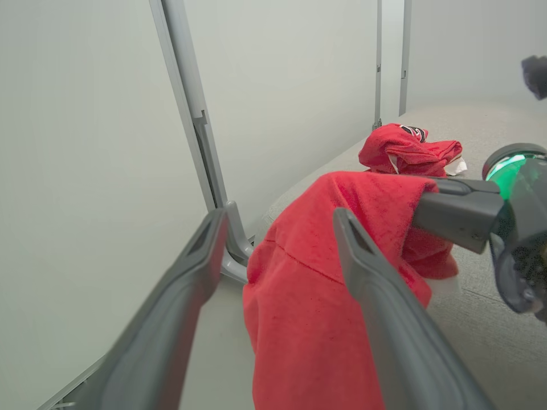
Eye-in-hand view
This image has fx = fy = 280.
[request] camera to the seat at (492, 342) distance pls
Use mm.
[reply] 288
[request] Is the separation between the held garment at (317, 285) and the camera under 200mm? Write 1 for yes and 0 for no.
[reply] 1
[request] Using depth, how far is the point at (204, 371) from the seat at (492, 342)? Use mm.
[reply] 570
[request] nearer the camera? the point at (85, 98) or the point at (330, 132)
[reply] point at (85, 98)
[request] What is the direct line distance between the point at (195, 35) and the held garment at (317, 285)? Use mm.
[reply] 662
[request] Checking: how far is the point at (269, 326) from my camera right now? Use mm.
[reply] 157
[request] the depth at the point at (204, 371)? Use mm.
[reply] 636
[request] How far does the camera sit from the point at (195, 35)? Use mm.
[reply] 617
